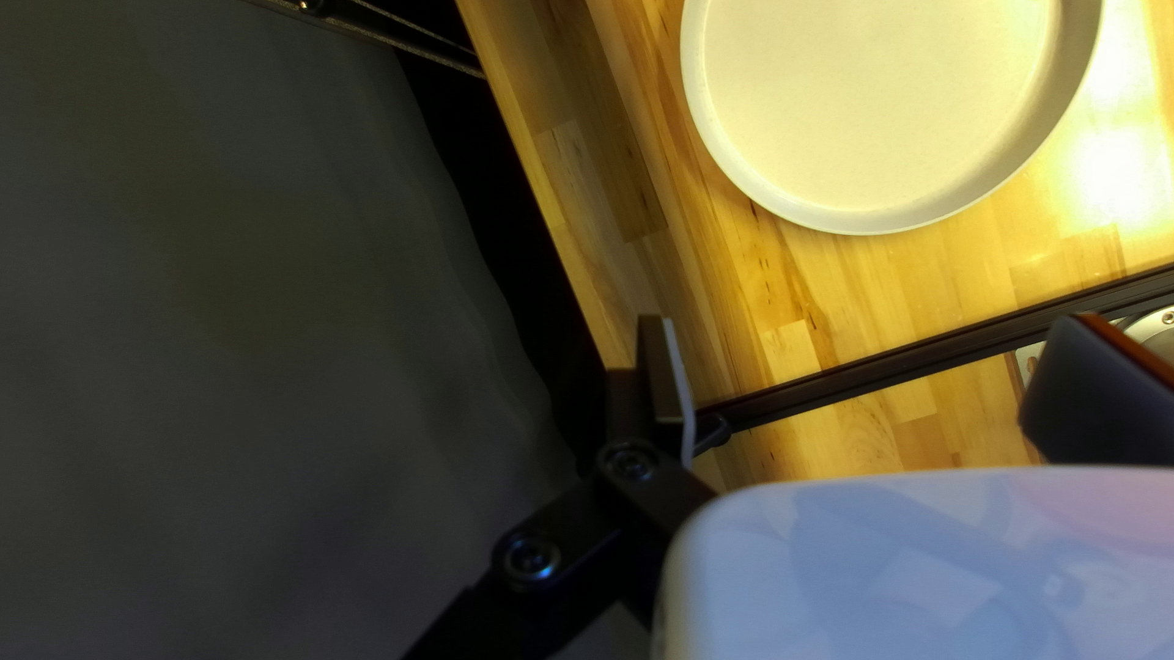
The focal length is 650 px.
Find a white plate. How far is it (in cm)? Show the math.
Pixel: (874, 106)
Edge pixels: (693, 117), (1059, 117)
Size in pixels = 1059 - 693 = 366 px
Actual size: about 22.5 cm
Depth = focal length * actual size / size in pixels = 650 * 22.5 / 366 = 40.0 cm
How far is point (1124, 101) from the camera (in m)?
0.41
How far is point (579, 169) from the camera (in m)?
0.47
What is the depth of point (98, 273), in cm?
32.5
